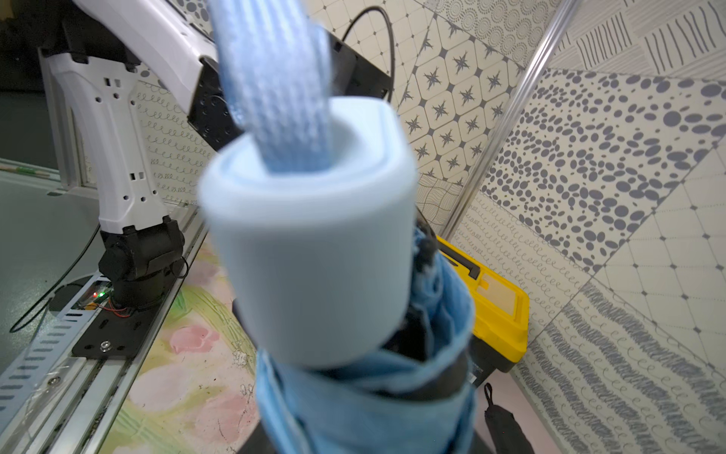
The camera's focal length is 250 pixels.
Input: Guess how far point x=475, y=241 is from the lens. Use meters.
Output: around 0.794 meters
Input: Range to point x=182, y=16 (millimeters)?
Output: around 226 millimeters
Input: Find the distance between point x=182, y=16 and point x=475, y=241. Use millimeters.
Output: around 803 millimeters
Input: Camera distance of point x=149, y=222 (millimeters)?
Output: around 359 millimeters
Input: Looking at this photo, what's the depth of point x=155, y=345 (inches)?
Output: around 15.1 inches
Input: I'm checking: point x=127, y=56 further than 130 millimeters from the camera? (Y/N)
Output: Y
